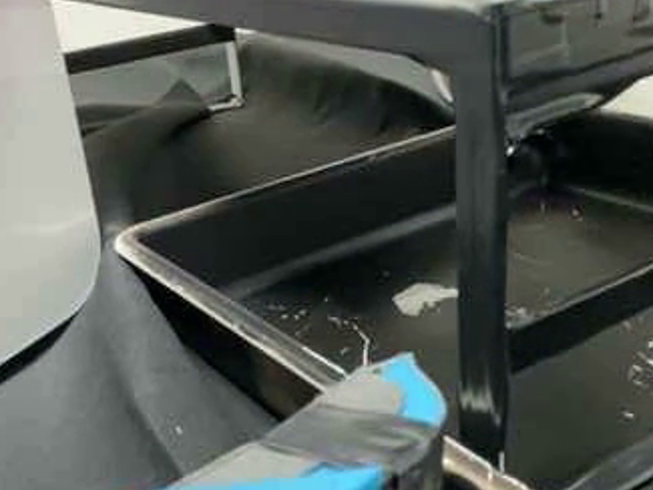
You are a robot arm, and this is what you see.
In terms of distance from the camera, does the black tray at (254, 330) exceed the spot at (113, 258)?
no
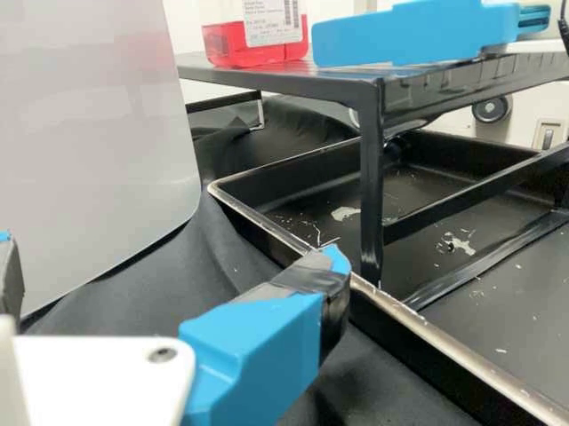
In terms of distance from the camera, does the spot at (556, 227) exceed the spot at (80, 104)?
yes
